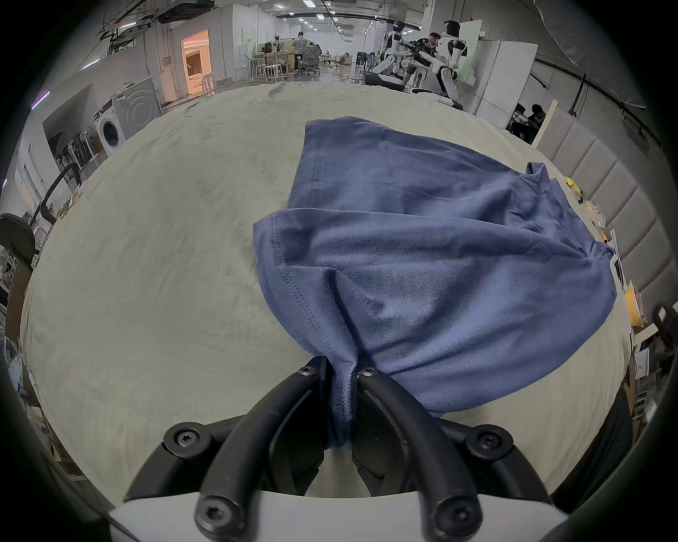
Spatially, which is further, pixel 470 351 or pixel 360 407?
pixel 470 351

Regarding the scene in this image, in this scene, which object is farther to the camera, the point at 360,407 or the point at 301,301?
the point at 301,301

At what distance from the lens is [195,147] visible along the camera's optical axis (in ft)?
0.653

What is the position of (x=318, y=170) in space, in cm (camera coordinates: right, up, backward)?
(-2.0, 9.5, -17.3)

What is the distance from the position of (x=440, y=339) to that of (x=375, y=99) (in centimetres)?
54.5

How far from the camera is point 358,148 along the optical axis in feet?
0.630

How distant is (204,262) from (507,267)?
240 mm

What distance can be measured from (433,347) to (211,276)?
0.151 metres

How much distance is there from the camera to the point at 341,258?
0.127 meters

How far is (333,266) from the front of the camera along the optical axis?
0.123 metres

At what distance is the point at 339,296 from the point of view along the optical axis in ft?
0.373

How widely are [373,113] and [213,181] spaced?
0.993 ft

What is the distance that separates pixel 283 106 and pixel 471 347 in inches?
17.72

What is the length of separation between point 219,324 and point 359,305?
87 millimetres

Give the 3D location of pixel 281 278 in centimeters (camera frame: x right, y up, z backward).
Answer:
(-3.3, -0.4, -11.2)

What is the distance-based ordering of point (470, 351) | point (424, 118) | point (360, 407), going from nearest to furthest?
1. point (360, 407)
2. point (470, 351)
3. point (424, 118)

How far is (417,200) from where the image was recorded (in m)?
0.165

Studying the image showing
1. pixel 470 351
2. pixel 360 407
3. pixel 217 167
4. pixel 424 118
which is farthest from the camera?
pixel 424 118

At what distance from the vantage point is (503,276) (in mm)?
126

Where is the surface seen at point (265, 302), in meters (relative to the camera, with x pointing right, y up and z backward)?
(-0.046, -0.019, -0.119)

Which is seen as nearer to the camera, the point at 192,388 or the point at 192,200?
the point at 192,388

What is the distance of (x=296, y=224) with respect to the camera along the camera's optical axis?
0.420 feet

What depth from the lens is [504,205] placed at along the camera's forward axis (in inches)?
6.80
